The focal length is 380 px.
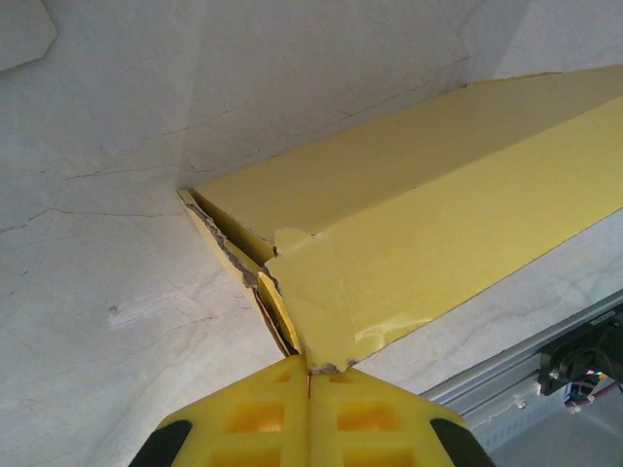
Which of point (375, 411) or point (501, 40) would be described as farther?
point (501, 40)

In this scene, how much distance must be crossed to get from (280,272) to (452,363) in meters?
0.327

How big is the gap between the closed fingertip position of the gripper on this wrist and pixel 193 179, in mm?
140

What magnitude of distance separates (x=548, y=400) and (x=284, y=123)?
1.583 ft

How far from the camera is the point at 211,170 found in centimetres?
20.4

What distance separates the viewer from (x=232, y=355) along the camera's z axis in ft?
0.806

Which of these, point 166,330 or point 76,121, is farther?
point 166,330

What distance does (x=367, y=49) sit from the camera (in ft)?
0.725

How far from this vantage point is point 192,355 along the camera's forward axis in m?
0.233

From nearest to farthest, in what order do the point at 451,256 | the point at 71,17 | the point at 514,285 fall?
the point at 451,256
the point at 71,17
the point at 514,285

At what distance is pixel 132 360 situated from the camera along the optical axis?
0.217 metres

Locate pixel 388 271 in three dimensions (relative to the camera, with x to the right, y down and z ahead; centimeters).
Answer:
(2.0, 0.9, 9.2)

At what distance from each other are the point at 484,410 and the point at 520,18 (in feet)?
1.214

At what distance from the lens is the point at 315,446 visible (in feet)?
0.186

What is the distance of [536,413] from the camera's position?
1.521 ft

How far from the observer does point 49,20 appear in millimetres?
155

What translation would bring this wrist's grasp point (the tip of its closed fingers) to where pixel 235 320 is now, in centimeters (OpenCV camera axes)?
(-4.5, 1.9, 14.6)

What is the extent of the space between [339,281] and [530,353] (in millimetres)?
421

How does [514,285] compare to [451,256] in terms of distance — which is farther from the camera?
[514,285]

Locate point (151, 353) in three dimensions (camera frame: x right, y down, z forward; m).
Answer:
(-0.090, 0.069, 0.221)

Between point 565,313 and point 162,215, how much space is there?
43.5 cm

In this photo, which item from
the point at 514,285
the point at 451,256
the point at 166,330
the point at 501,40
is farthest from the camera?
the point at 514,285

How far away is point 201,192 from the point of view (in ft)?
0.608

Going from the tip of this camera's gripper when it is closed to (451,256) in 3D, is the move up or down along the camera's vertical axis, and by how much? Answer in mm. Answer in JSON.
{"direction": "up", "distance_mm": 30}

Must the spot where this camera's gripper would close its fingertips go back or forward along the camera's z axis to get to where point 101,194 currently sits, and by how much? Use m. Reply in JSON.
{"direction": "forward", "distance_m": 0.092}

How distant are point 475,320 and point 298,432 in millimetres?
333

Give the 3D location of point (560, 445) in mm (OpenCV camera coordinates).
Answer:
(348, 288, 518)
